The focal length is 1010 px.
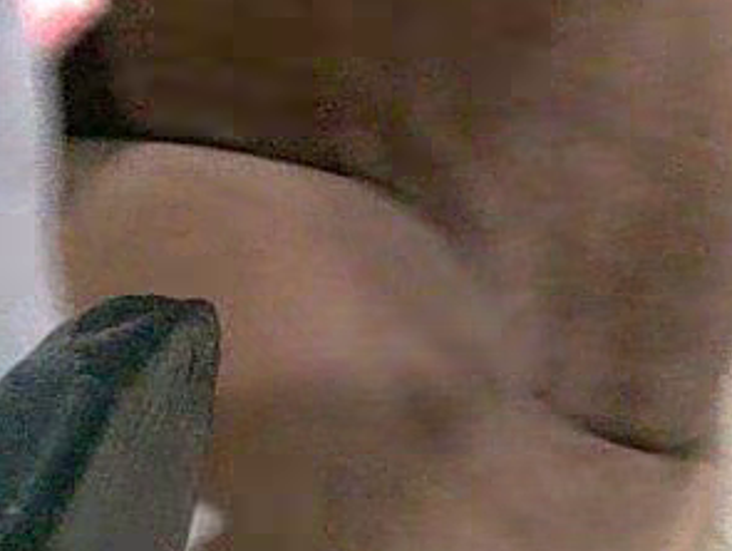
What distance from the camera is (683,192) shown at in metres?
0.456

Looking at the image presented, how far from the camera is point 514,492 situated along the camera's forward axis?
548 mm

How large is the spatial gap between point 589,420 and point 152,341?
500mm

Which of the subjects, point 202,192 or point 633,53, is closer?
point 633,53

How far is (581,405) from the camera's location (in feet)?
1.807

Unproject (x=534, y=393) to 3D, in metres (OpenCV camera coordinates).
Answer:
(0.097, 0.068, 0.577)

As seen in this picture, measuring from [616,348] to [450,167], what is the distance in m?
0.176

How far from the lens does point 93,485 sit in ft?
0.231

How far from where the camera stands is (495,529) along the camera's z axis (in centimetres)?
53.2

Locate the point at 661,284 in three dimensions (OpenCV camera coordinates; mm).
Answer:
(141, 4, 473)

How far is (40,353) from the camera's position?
0.083 m

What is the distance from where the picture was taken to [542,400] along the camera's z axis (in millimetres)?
576

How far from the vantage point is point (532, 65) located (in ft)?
1.724

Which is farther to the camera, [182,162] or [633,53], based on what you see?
[182,162]

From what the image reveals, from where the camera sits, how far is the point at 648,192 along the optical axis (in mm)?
464

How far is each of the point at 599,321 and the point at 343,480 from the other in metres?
0.160

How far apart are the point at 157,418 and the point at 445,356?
0.536 metres

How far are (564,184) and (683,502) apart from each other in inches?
7.93

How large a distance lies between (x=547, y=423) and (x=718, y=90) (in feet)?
0.728

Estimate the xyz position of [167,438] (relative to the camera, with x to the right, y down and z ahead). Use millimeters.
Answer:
(-17, 14, 89)
